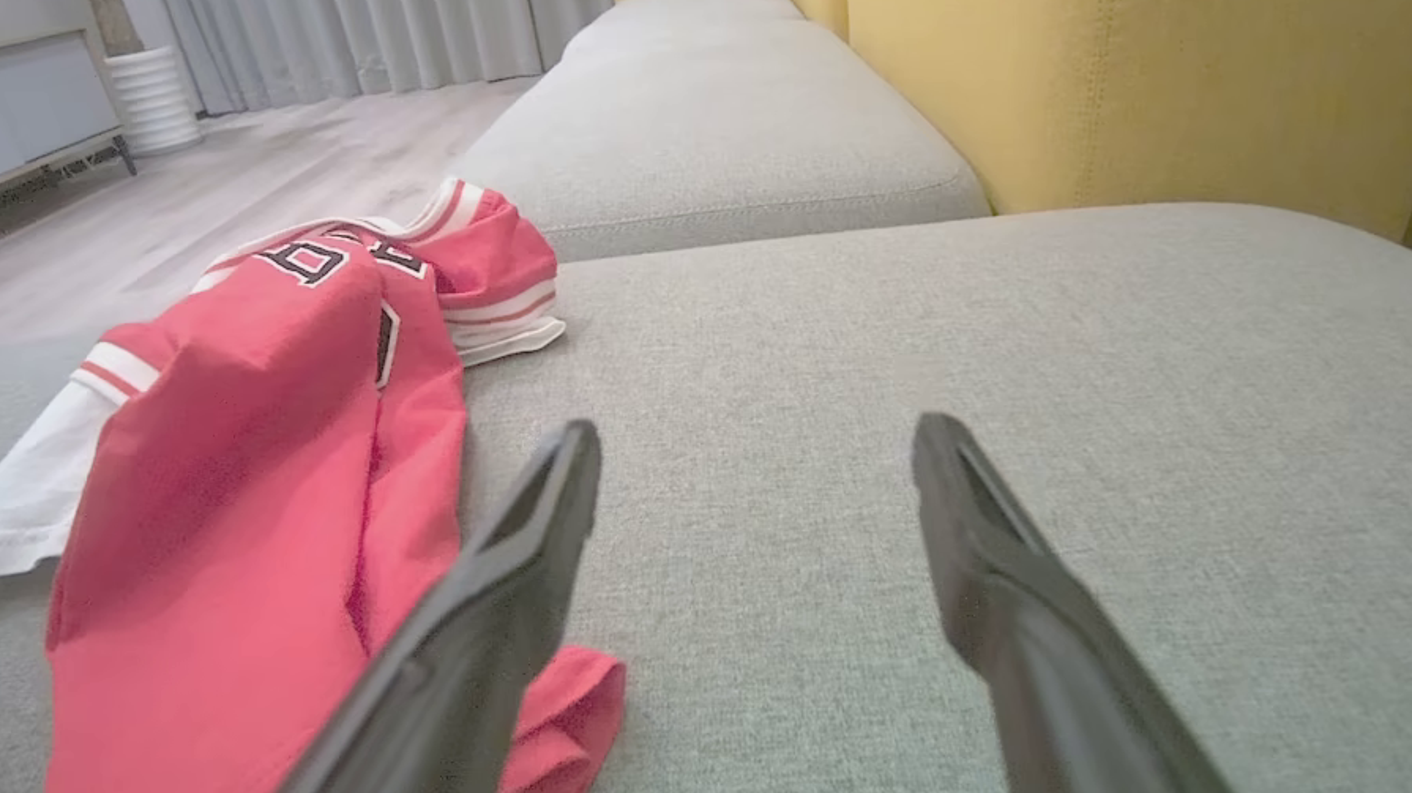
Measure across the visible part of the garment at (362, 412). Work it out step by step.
Physical span ≈ 24.5 cm
Edges: (54, 702), (545, 241)
Span in pixels = √((545 - 54)² + (702 - 241)²) = 673 px
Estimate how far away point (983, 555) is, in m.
0.08
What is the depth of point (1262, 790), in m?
0.17
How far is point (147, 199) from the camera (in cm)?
239.5
